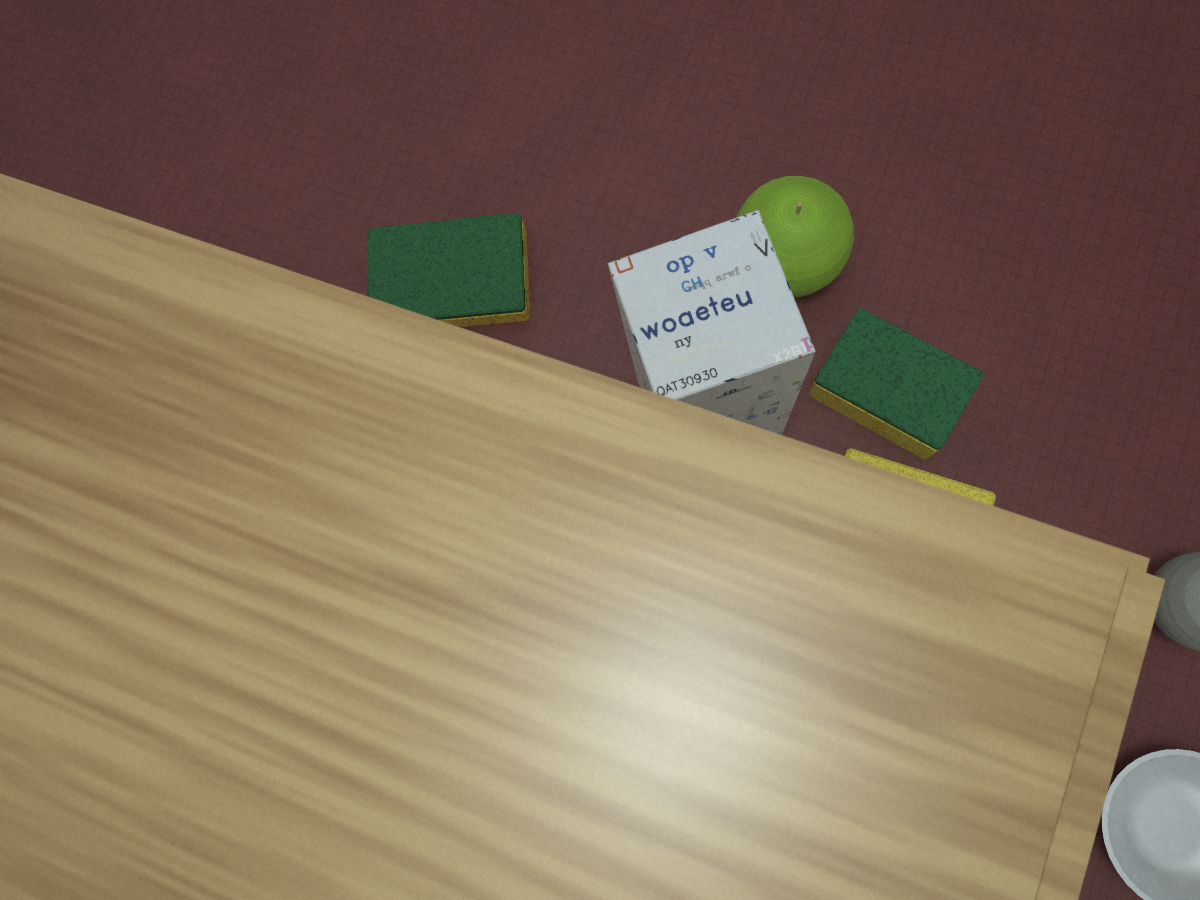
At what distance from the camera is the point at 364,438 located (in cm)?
22.5

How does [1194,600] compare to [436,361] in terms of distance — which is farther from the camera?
[1194,600]

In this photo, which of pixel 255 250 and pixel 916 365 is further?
pixel 255 250

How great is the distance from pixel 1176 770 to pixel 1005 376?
252 mm

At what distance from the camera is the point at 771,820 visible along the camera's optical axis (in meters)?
0.20

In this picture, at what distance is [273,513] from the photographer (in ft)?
0.73

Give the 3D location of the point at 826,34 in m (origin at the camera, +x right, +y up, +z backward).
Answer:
(0.163, 0.300, -0.644)

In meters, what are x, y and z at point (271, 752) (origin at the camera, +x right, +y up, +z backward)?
(-0.078, -0.072, -0.212)

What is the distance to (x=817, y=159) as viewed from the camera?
626 millimetres

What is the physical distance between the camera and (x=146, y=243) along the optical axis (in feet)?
0.80

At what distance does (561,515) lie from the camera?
21.6 cm

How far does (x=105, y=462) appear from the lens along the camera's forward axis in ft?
0.76

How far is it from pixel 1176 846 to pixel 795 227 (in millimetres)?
422

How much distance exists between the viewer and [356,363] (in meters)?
0.23

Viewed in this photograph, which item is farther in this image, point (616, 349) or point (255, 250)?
point (255, 250)

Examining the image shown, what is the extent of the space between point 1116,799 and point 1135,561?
40.5 centimetres

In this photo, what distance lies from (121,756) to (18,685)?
0.03 meters

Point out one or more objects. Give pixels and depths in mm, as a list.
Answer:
- box (716, 323): 400 mm
